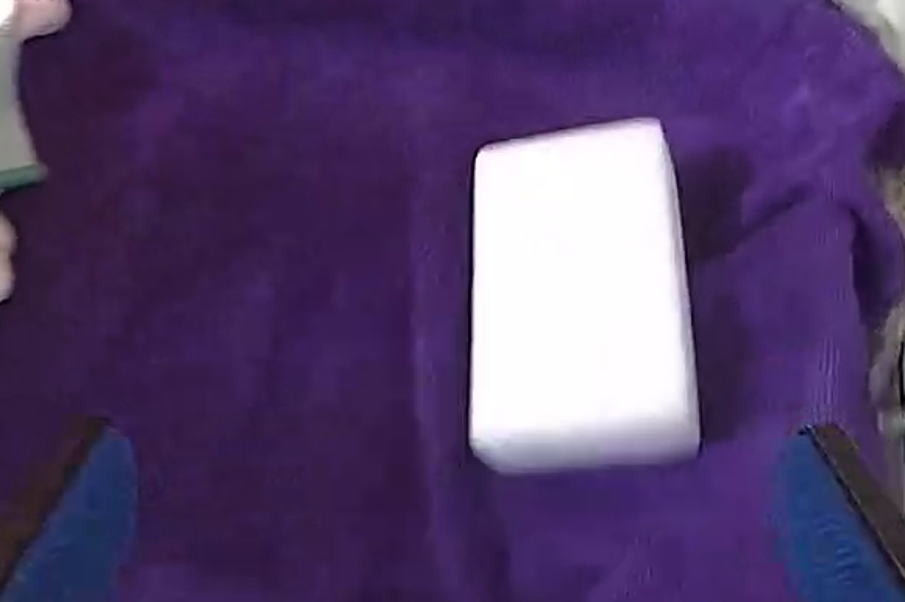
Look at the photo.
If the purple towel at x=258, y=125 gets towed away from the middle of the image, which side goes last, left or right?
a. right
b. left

a

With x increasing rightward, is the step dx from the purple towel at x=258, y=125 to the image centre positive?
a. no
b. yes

b

